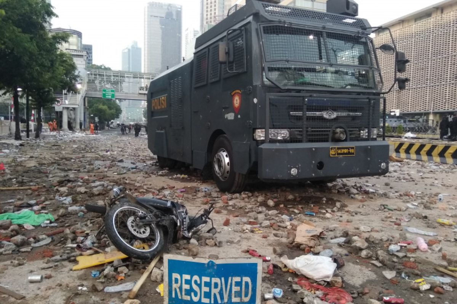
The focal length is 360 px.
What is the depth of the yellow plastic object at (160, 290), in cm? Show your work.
Edge pixels: (161, 283), (162, 296)
True size ~ 10.6 cm
Size in the image = sqrt((162 - 161)**2 + (296 - 283)**2) = 13 px
Distance = focal length * true size / size in the image = 360 * 10.6 / 13 = 293.5 cm
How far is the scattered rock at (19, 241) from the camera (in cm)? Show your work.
Edge pixels: (10, 240), (27, 240)
True size ~ 18.8 cm
Size in the image = 27 - 10 = 17 px
Distance = focal length * true size / size in the image = 360 * 18.8 / 17 = 398.1 cm
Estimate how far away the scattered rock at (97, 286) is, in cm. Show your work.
Edge pixels: (91, 286), (104, 286)
True size ~ 10.4 cm
Size in the image = 104 - 91 = 13 px
Distance = focal length * true size / size in the image = 360 * 10.4 / 13 = 288.0 cm
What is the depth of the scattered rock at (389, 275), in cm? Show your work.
Edge pixels: (381, 272), (396, 272)
True size ~ 12.7 cm
Size in the image = 396 - 381 = 15 px
Distance = focal length * true size / size in the image = 360 * 12.7 / 15 = 304.8 cm
